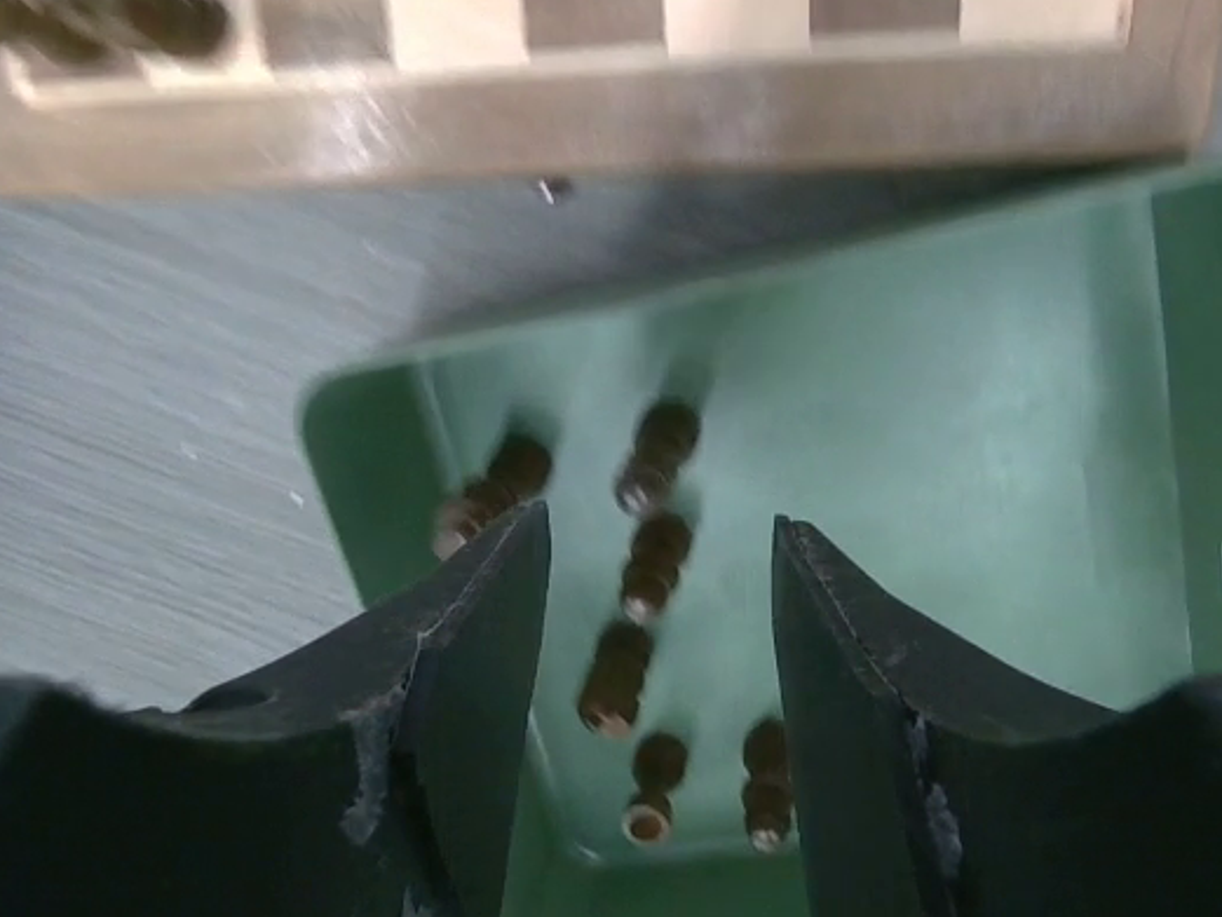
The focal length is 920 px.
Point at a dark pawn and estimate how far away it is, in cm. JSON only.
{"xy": [660, 763], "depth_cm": 26.6}
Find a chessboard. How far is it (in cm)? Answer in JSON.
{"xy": [711, 17], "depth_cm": 19.3}
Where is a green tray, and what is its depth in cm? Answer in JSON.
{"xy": [1030, 404], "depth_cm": 23.2}
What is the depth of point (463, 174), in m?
0.209
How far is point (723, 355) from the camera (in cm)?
23.8
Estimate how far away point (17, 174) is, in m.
0.222
